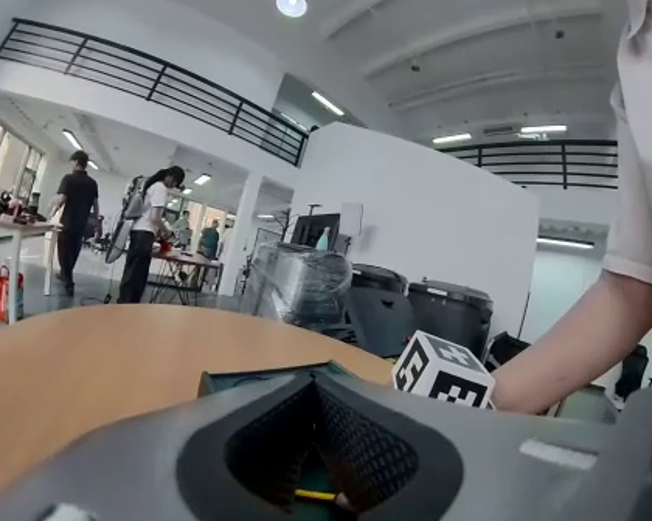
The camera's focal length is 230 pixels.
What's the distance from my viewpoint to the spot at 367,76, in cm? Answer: 512.7
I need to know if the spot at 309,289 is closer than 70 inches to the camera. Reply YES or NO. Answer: YES.
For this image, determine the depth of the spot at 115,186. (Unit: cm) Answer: 479.0
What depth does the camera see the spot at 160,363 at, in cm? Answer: 36.1
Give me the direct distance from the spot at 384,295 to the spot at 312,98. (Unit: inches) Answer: 234.7
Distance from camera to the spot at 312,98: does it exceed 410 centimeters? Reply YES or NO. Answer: YES.
